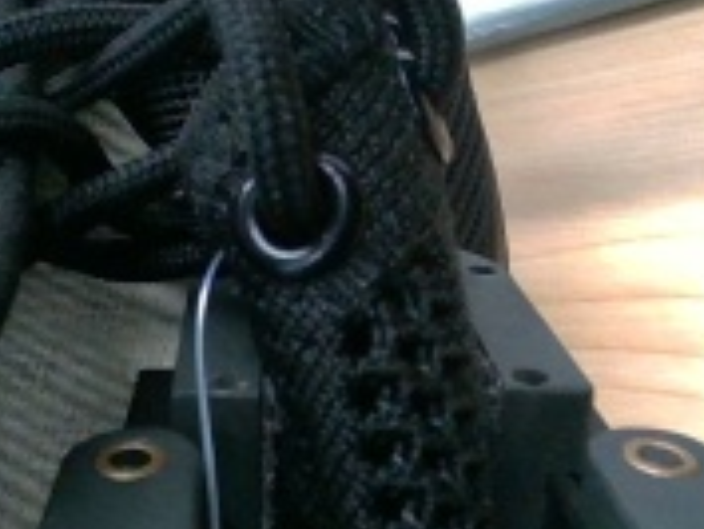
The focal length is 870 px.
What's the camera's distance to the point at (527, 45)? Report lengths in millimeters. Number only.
234
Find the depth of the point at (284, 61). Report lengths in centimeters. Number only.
7.7
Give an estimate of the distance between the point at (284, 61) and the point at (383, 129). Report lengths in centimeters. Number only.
1.2
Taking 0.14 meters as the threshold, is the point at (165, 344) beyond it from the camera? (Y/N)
N.
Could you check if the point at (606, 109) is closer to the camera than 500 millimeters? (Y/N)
Y.
